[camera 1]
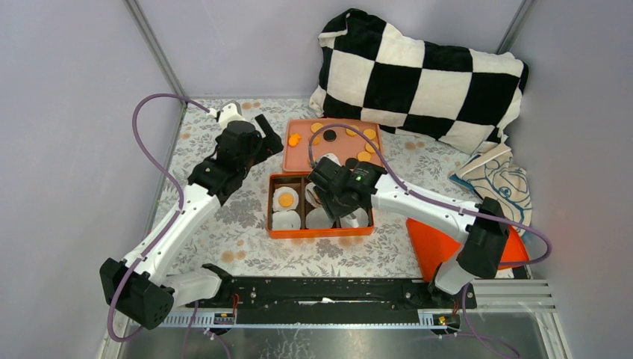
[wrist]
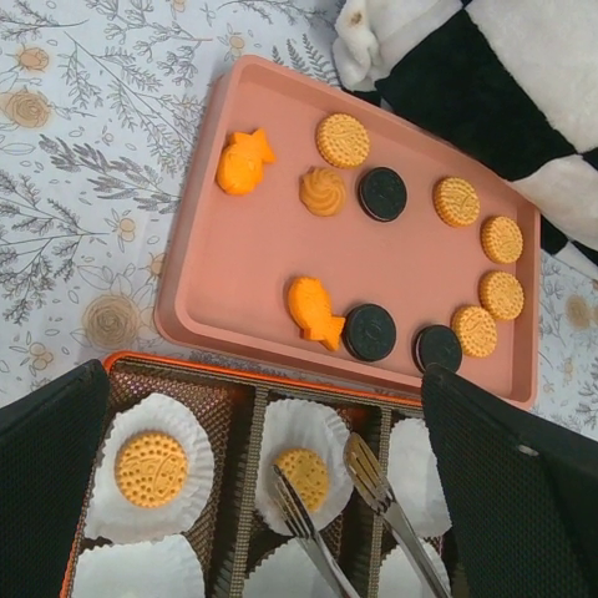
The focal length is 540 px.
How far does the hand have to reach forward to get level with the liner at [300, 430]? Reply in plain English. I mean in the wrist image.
The forward distance from the fingertips along the gripper's axis to the liner at [300, 430] is 4 inches.

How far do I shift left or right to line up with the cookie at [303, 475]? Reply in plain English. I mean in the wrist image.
To line the gripper up with the cookie at [303, 475], it needs to move 1 inch to the right.

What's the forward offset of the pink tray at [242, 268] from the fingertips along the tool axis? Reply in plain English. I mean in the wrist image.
Depth-wise, along the approach, the pink tray at [242, 268] lies in front of the fingers by 8 inches.

